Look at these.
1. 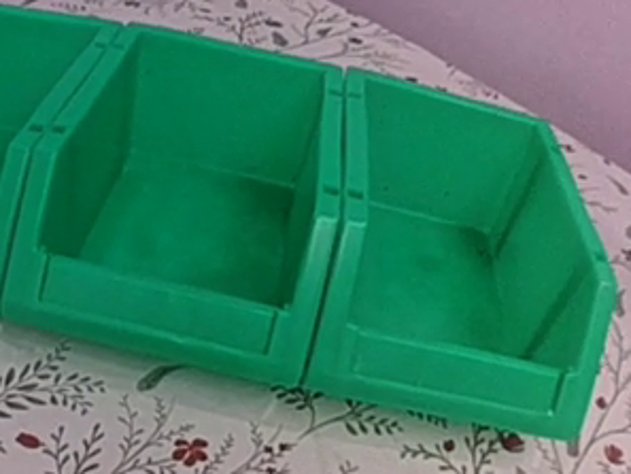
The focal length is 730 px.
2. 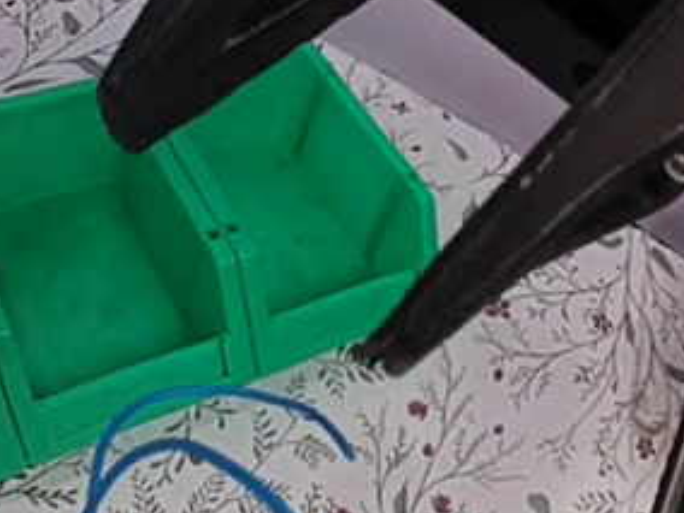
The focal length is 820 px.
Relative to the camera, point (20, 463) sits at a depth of 34 centimeters.
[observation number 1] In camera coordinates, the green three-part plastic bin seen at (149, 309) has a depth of 27 centimeters.
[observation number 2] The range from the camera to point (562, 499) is 44 centimeters.
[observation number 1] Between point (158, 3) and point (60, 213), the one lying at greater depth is point (158, 3).
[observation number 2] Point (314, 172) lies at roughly 52 centimeters from the camera.
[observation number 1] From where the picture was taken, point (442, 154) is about 40 centimeters away.
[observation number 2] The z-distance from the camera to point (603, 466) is 46 centimeters.
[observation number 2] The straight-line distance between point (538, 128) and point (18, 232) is 39 centimeters.
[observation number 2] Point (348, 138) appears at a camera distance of 48 centimeters.
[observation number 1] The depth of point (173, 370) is 30 centimeters.
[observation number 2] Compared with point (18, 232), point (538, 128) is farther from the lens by 18 centimeters.
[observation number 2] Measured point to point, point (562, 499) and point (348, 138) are 24 centimeters apart.
